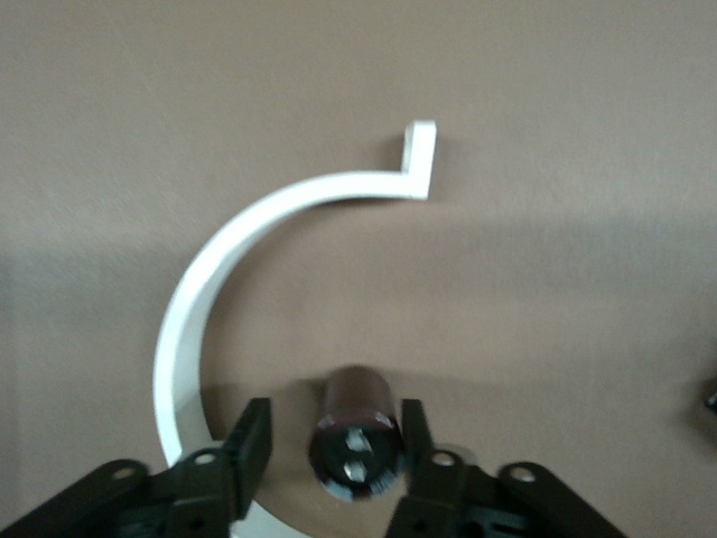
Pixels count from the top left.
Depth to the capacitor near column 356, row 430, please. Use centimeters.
13.0 centimeters.
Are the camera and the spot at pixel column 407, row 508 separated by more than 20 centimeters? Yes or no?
No.
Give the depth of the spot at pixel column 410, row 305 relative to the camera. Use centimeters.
17.4 centimeters.
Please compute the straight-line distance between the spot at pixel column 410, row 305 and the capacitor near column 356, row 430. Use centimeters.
6.0 centimeters.
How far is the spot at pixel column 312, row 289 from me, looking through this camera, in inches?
6.8 inches.
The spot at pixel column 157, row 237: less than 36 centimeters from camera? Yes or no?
Yes.
